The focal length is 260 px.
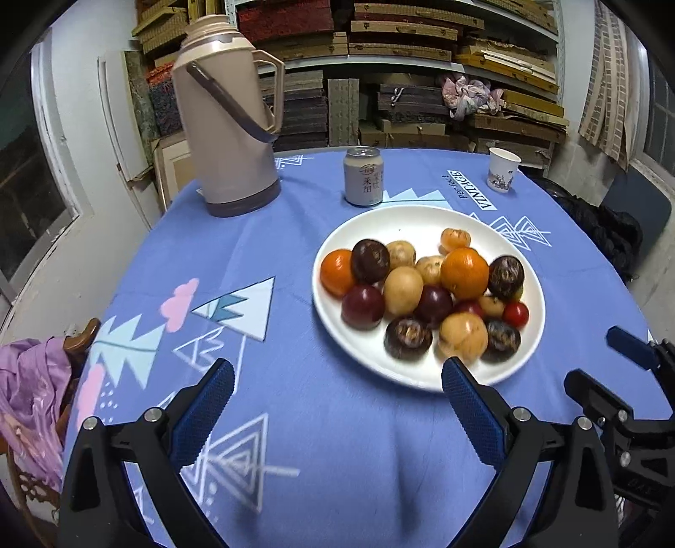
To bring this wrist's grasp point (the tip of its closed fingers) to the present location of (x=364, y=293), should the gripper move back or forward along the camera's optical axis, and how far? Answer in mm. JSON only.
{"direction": "forward", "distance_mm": 95}

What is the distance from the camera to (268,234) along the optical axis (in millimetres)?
377

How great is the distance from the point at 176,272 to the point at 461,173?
602 mm

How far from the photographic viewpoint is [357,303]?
0.23 meters

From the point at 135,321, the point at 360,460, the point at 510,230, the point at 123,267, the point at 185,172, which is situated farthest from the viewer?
the point at 185,172

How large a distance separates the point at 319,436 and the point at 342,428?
0.02 metres

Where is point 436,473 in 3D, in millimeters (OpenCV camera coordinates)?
(76, 146, 154)

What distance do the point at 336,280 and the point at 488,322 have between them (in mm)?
152

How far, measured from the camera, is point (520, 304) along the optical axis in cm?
21.4

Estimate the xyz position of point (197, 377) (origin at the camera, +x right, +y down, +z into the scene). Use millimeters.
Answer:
(-142, 92, 223)

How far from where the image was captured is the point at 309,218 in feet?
1.31

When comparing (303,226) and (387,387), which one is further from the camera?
(303,226)

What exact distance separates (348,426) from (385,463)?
4.3 centimetres

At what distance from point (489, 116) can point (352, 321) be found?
141.1 centimetres

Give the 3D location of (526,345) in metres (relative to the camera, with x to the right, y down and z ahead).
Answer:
(0.176, 0.055, 0.192)

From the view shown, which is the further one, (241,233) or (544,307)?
(241,233)

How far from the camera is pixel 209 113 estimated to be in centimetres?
29.5

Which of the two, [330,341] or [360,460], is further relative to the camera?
[330,341]

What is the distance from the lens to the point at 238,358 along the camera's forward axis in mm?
238

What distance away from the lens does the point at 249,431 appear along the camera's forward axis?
0.19m

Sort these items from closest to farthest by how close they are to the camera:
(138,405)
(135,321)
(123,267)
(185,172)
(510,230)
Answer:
(138,405) → (135,321) → (510,230) → (123,267) → (185,172)

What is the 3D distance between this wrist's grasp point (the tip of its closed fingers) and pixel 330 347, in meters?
0.12

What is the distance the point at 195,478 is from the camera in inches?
5.98

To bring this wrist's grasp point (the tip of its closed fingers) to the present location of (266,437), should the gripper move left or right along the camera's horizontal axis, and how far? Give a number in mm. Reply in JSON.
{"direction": "left", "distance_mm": 59}

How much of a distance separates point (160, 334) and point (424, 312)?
298 mm

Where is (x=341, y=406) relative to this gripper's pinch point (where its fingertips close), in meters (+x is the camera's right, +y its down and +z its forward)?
(0.002, 0.066, 0.071)

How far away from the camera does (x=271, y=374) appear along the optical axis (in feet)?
0.74
